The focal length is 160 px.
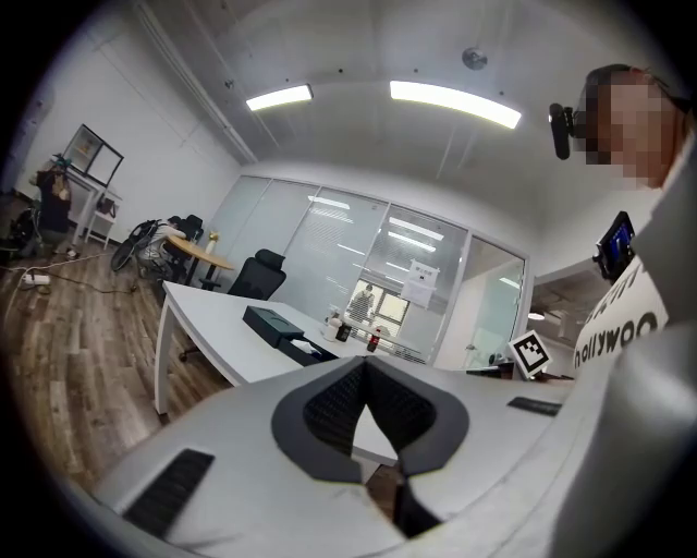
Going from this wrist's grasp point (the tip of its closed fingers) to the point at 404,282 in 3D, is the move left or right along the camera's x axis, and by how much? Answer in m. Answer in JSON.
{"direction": "right", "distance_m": 0.549}

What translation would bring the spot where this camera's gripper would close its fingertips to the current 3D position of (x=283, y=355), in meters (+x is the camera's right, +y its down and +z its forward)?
(-0.268, 0.238, 0.411)

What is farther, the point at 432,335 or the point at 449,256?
the point at 449,256

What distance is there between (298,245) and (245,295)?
3.287ft

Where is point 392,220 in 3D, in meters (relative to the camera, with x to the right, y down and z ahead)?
(0.470, -0.702, 2.065)

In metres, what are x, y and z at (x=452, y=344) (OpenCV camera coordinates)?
(1.113, 0.824, 1.664)

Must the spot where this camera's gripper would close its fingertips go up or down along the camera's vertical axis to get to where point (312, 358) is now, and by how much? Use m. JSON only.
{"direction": "down", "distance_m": 0.234}

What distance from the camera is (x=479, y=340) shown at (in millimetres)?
1624

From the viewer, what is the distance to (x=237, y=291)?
147.2cm

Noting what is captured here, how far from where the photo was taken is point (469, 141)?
145.4cm

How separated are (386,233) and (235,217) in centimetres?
279.2

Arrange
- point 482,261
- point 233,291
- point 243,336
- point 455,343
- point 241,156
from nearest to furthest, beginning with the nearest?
point 243,336
point 233,291
point 455,343
point 482,261
point 241,156

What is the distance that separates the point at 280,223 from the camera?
235.1 cm

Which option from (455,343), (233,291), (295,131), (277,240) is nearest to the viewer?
(233,291)

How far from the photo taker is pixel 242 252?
236.2 cm

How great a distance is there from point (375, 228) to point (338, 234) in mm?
494

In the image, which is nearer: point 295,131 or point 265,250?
point 265,250

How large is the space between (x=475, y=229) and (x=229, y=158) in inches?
188.26

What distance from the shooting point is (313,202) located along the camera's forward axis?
2.346 m

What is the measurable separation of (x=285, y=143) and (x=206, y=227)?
2.484 m

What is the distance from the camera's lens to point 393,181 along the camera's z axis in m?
2.212

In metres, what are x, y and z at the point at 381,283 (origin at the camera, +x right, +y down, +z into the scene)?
(0.294, 0.114, 1.903)

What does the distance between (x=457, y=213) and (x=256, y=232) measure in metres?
3.055

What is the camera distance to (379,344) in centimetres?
175.5

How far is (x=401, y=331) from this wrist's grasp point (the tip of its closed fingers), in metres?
1.819

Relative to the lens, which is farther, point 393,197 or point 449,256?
point 393,197

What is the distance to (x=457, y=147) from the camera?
187.4 centimetres
